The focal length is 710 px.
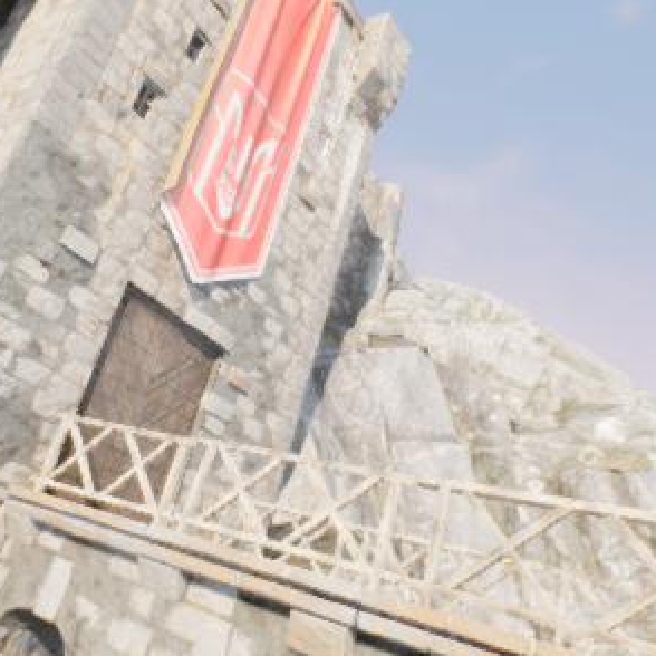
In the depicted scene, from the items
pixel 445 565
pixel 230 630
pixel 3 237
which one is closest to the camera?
pixel 230 630

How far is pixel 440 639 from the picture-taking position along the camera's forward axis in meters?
6.60

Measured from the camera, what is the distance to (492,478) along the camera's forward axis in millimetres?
23309

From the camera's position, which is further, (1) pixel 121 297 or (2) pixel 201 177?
(2) pixel 201 177

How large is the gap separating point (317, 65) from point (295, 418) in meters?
8.54

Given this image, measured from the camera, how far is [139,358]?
1297 centimetres

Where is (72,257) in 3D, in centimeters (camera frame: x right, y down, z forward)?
(-429, -118, 1137)

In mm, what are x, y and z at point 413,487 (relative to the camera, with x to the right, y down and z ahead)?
(2159, 4251, 20283)

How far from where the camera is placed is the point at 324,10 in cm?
1749

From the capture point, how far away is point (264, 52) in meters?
15.1

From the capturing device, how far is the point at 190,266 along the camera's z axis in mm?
13460

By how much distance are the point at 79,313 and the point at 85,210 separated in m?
1.75

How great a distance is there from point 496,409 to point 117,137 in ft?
56.4

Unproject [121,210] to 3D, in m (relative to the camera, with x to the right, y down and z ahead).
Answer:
(-3.72, -2.11, 12.25)

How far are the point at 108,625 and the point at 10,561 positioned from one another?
2.34 meters

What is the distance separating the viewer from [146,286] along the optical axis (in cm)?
1281

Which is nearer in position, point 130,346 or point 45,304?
point 45,304

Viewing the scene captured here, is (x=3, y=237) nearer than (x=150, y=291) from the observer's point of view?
Yes

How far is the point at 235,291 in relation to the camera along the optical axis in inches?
589

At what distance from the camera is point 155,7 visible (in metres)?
12.8

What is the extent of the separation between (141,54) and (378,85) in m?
8.21

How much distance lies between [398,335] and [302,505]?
9.12 meters

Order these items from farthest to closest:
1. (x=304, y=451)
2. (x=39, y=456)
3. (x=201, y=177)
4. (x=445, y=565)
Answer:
1. (x=445, y=565)
2. (x=304, y=451)
3. (x=201, y=177)
4. (x=39, y=456)
